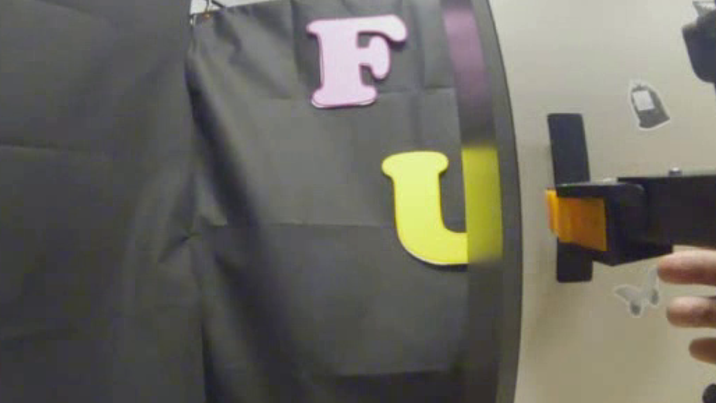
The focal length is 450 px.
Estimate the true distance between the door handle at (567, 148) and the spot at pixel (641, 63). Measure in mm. Roughly 161 mm.
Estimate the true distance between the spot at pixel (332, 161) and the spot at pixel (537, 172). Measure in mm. Roughly 1132 mm.
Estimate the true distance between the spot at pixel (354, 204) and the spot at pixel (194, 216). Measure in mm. Roughly 560 mm.
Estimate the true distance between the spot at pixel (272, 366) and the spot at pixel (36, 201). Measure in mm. Roughly 933 mm.
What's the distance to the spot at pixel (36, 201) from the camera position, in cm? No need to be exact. It's 93 cm away.
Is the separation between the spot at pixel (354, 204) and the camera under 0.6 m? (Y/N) N.
